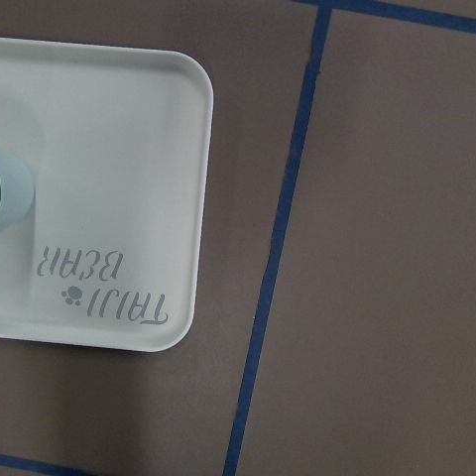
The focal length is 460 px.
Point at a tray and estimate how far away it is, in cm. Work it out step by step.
Location: (107, 123)
Endpoints: (16, 338), (40, 42)
Size in the image = sqrt((40 - 16)**2 + (338 - 42)**2) = 297 px
Real size ~ 22.5 cm
Distance = focal length * real size / size in the image = 460 * 22.5 / 297 = 34.8 cm
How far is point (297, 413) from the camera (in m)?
0.367
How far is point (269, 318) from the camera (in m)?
0.359
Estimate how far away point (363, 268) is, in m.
0.353
